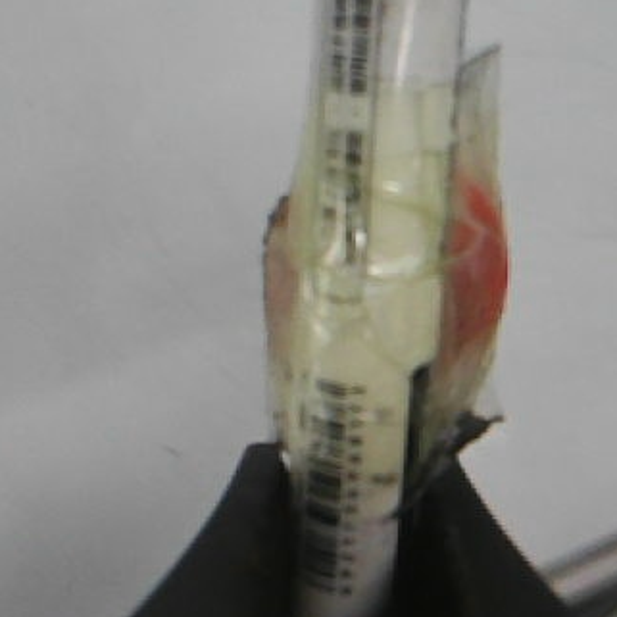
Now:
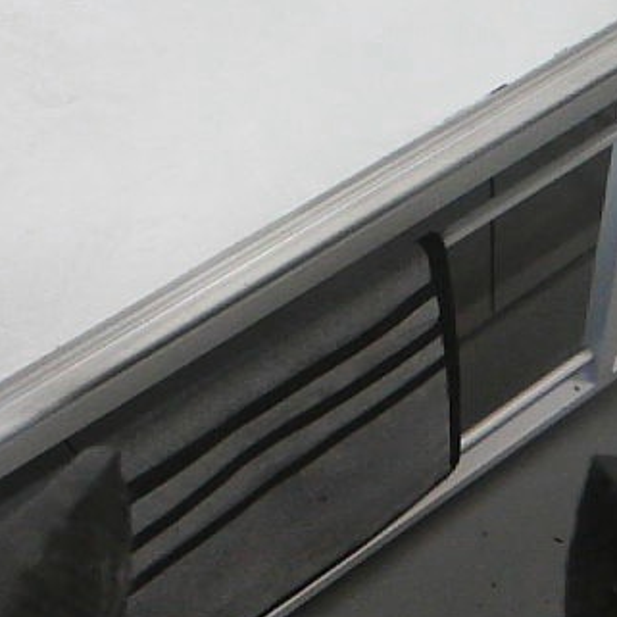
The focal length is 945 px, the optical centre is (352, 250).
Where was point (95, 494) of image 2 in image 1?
on the gripper
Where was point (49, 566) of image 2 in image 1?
on the gripper
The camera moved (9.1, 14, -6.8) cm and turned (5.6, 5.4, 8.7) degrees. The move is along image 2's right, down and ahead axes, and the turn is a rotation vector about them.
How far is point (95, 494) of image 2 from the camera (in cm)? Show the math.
In image 1: it moves with the camera, so can't triangulate
Depth: about 9.8 cm
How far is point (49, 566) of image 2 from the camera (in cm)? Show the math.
In image 1: it moves with the camera, so can't triangulate
Depth: about 8.6 cm
